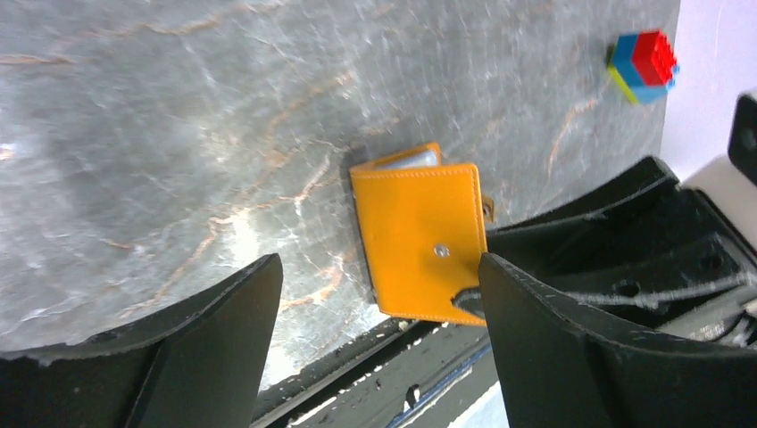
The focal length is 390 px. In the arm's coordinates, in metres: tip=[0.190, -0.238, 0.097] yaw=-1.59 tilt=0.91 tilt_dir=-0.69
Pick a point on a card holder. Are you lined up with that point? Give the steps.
Card holder: at (421, 202)
Spot straight below the gripper: (281, 222)
Gap right in the picture ≈ 0.063 m
Gap up in the picture ≈ 0.011 m
Picture right, in the arm's axes = (cos(yaw), sin(yaw)) = (cos(-1.59), sin(-1.59)) = (-0.019, -1.000)
Picture up, in the arm's axes = (-sin(yaw), cos(yaw)) = (1.000, -0.019)
Move = gap right × picture right + gap up × picture up = 0.063 × (-0.019, -1.000) + 0.011 × (1.000, -0.019) = (0.010, -0.063) m
New position = tip + move = (0.190, -0.238) + (0.010, -0.063) = (0.200, -0.301) m
Length of the move = √(0.010² + (-0.063)²) = 0.064 m
Lined up (within 0.02 m)? 0.064 ≥ 0.02, so no
